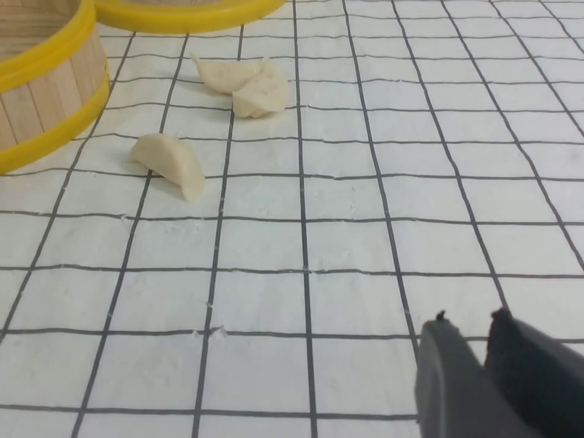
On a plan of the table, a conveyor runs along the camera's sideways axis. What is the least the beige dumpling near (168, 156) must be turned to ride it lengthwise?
39°

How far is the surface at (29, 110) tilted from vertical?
3°

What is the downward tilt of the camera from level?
42°

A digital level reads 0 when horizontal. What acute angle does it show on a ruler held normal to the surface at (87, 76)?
1°

